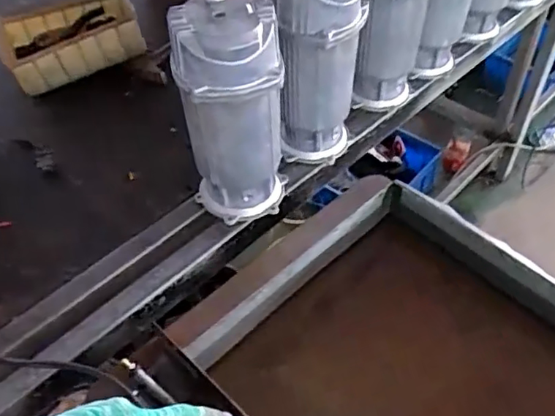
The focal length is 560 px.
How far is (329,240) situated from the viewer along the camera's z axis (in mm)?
838

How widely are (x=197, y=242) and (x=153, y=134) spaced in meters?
0.290

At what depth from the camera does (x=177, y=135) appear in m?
1.001

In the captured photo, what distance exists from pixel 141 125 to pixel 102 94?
11.1cm

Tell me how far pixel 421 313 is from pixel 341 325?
0.424 feet

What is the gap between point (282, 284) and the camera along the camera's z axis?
2.634 feet

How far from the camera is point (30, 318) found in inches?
28.88

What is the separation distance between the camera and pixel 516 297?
815 millimetres

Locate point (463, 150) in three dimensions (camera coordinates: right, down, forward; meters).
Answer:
(0.685, -0.210, 2.016)

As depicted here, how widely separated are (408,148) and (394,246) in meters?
1.137

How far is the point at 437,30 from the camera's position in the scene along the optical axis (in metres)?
0.972

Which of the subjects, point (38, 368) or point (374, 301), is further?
point (374, 301)

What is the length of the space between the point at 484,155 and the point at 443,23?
962 millimetres

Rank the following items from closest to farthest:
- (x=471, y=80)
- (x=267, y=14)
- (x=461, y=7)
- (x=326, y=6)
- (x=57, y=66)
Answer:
(x=267, y=14) → (x=326, y=6) → (x=461, y=7) → (x=57, y=66) → (x=471, y=80)

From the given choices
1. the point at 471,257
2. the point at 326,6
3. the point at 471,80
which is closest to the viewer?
the point at 326,6

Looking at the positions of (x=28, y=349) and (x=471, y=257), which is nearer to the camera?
(x=28, y=349)

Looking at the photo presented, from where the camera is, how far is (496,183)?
2.010 metres

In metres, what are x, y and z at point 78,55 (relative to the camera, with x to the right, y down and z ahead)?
(-0.360, -0.277, 1.057)

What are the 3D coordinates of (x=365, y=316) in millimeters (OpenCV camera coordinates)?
(142, 176, 893)

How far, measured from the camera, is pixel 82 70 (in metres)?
1.085

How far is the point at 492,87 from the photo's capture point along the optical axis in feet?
7.845

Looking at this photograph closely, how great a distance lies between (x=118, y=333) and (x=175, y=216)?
18.7cm

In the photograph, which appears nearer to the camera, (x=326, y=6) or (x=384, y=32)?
(x=326, y=6)
